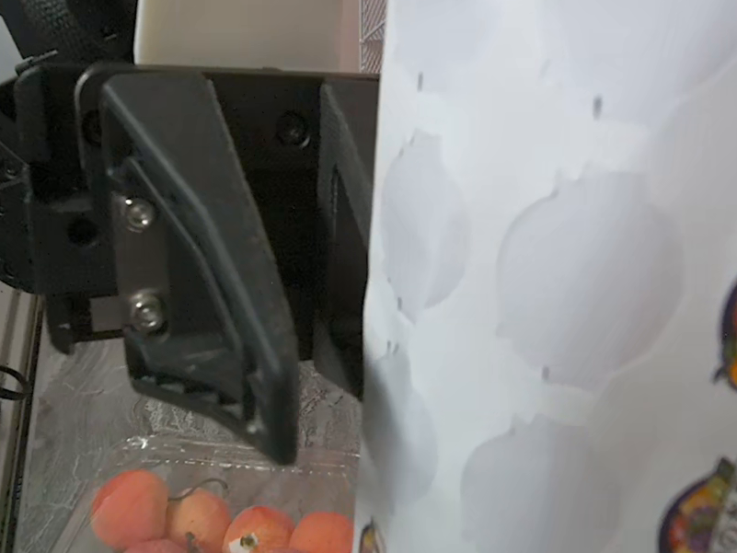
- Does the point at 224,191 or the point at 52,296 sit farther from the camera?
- the point at 52,296
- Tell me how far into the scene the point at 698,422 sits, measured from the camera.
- about 7.5 cm
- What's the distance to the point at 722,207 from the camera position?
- about 6.5 cm
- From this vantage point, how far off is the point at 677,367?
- about 7.3 cm
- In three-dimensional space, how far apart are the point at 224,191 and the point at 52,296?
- about 8.6 cm
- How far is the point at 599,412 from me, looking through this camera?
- about 7.6 cm
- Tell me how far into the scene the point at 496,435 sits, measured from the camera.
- about 7.9 cm
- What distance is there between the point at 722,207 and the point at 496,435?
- about 3.7 cm
